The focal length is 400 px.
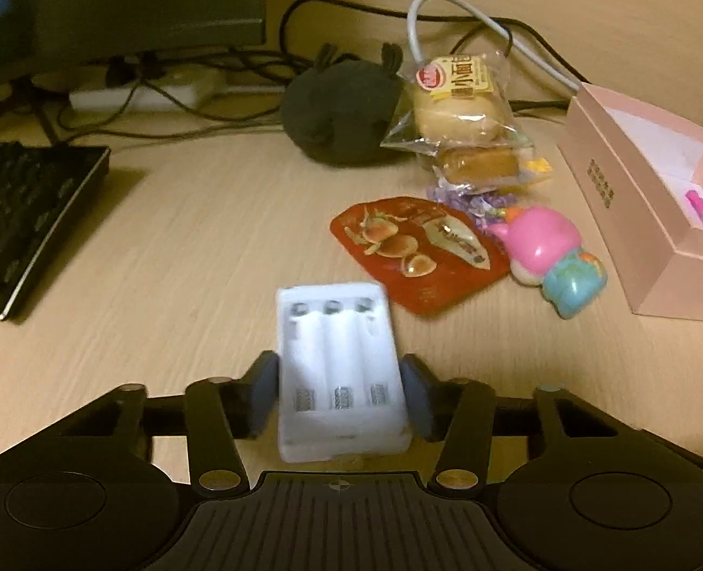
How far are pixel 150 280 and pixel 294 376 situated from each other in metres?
0.11

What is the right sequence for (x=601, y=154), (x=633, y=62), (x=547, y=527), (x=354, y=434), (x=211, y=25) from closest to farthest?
1. (x=547, y=527)
2. (x=354, y=434)
3. (x=211, y=25)
4. (x=601, y=154)
5. (x=633, y=62)

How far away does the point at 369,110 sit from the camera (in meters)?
0.23

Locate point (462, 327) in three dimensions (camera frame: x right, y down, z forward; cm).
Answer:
(5.2, 2.0, 18.6)

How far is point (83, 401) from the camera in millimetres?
148

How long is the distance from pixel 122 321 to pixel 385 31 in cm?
32.4

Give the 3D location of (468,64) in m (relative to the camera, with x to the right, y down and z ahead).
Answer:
(0.073, -0.134, 0.213)

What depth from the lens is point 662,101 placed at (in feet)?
0.97

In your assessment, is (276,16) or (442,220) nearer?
(442,220)

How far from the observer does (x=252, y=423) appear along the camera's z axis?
0.330 feet

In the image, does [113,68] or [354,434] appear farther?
[113,68]

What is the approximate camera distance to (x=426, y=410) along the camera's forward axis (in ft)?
0.35

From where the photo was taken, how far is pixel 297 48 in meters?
0.34

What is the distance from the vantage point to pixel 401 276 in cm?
18.9

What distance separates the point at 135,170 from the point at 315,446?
251 millimetres

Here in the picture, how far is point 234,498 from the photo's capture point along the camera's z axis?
0.06 meters

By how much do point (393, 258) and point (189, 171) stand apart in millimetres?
170
